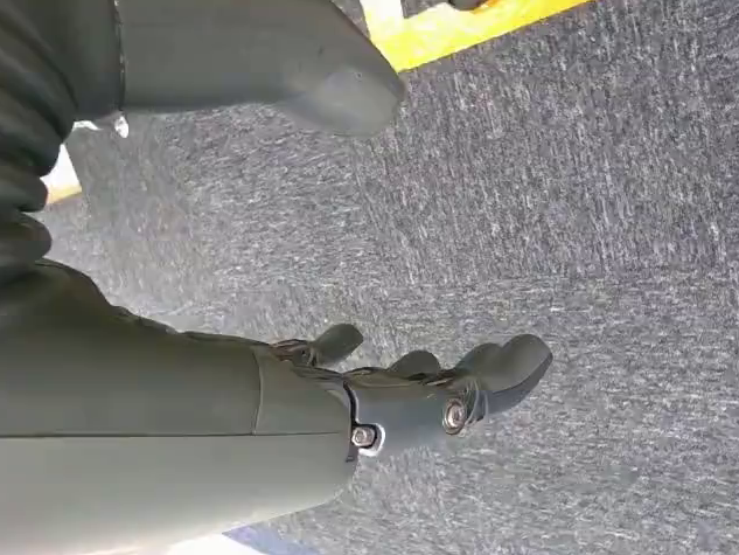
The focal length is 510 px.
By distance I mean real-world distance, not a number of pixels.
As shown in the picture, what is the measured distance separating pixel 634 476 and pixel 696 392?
0.16 m

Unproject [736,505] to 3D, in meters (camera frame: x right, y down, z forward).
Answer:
(0.455, 0.283, 0.584)

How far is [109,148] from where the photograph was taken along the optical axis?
3.908 feet

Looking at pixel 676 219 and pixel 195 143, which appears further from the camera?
pixel 195 143

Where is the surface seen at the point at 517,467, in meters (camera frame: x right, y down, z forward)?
(0.234, 0.301, 0.777)

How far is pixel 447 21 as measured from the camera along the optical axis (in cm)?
60.8

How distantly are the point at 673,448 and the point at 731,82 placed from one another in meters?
0.44

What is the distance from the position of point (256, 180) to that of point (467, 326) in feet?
1.50

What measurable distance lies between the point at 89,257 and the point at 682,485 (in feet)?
4.81

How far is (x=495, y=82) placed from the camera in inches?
23.42

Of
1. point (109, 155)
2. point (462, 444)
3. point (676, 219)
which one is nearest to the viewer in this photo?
point (676, 219)

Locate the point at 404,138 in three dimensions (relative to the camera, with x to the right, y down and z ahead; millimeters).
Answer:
(49, -192, 699)

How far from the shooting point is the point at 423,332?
0.80 metres

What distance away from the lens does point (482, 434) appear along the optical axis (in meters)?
0.80

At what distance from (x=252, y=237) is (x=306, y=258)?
0.14m

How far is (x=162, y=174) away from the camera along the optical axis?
3.568 feet

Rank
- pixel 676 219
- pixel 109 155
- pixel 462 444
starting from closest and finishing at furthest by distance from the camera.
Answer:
pixel 676 219 < pixel 462 444 < pixel 109 155

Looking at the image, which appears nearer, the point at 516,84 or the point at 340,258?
the point at 516,84

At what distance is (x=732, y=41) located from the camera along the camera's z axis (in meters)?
0.45

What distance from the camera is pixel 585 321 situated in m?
0.63

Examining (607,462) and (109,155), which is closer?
(607,462)

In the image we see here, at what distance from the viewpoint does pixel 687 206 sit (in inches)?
20.19

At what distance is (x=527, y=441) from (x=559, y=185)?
392mm
